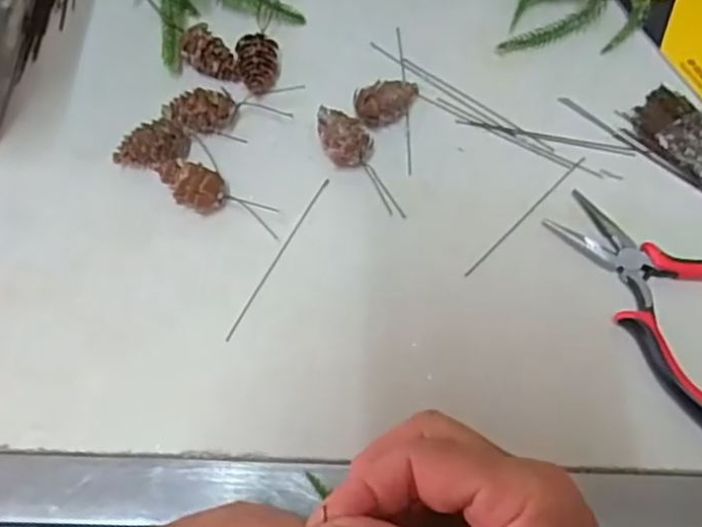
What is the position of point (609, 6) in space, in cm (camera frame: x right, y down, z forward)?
(15.3, -15.2, 40.8)

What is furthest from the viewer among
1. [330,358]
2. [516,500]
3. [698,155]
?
[698,155]

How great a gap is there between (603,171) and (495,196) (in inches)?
2.38

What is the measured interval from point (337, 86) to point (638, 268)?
186 millimetres

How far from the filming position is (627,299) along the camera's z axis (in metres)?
0.341

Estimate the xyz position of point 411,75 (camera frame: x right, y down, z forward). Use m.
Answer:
(0.035, -0.108, 0.394)

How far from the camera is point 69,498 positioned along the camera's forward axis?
29.2cm

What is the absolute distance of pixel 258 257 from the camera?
1.118 ft

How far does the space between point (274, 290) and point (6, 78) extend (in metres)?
0.187

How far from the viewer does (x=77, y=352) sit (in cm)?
32.2

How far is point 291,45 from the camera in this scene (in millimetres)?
394

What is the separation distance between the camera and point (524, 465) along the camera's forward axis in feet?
0.719

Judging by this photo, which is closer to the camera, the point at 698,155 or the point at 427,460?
the point at 427,460

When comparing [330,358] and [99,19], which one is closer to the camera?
[330,358]

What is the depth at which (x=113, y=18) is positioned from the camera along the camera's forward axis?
1.297 ft

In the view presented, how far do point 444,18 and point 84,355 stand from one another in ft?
0.910

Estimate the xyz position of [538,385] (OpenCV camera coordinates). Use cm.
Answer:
(8.9, 5.8, 32.6)

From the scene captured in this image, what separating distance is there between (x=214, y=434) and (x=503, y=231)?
0.578 ft

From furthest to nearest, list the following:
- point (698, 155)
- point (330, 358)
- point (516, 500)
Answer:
point (698, 155)
point (330, 358)
point (516, 500)

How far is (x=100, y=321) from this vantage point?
32.7 centimetres

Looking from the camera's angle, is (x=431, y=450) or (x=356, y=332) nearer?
(x=431, y=450)

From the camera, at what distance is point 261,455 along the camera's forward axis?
0.306 m

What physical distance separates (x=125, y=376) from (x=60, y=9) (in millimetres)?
226
